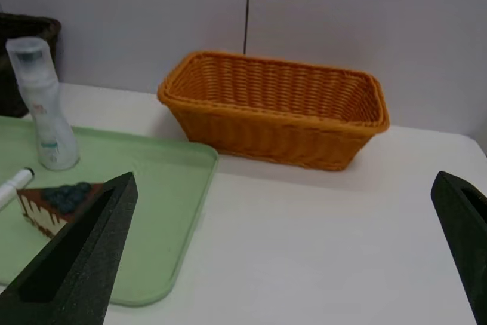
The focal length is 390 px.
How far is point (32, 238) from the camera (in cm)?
39.3
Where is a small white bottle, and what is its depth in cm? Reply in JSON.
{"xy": [27, 50], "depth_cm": 38.7}
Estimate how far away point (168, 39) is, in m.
0.618
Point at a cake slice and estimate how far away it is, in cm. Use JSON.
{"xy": [51, 204], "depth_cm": 36.3}
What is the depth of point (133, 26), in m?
0.612
